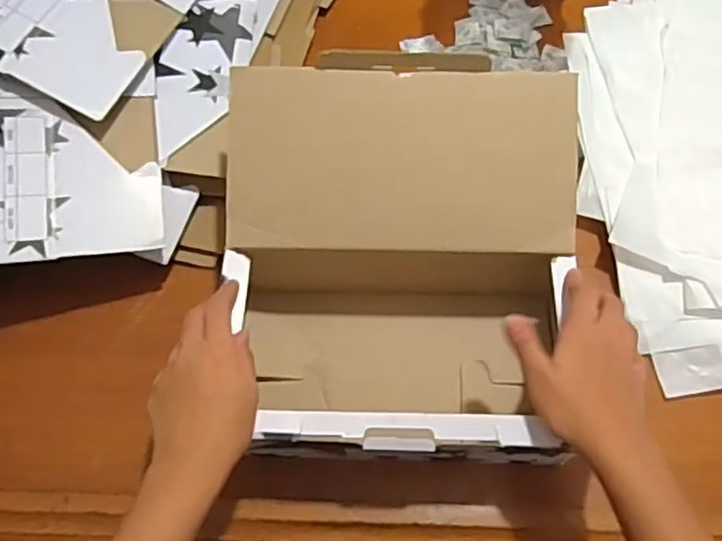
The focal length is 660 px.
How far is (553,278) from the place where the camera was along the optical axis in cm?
51.4

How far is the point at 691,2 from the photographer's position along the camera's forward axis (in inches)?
27.37

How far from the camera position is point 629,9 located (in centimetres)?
69.1

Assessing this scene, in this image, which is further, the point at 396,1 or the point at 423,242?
the point at 396,1

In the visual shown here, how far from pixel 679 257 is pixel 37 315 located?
585 millimetres

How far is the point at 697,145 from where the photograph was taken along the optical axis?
644 millimetres

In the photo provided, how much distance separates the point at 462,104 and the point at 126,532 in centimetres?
37.8

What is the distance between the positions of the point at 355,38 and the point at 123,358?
1.374 feet

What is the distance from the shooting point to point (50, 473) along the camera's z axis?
570 mm

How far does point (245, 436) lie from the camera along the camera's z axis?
0.463 meters

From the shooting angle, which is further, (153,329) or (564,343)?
(153,329)

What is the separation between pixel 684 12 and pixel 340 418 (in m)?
0.577

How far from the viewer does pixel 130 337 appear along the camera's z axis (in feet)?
2.016

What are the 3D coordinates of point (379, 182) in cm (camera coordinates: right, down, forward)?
(1.6, -7.5, 54.9)

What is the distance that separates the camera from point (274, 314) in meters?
0.614

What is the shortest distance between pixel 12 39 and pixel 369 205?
1.097 ft

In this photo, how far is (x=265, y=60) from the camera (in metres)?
0.695

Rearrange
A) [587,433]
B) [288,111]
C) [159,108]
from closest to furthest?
[587,433] < [288,111] < [159,108]

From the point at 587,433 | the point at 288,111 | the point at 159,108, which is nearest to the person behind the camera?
the point at 587,433

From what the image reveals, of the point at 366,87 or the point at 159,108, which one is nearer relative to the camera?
the point at 366,87

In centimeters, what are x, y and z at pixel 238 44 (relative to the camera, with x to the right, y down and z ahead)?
(-12.1, -22.7, 64.5)

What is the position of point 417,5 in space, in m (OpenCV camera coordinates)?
(0.068, -0.318, 0.758)

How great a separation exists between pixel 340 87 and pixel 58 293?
32.4 cm
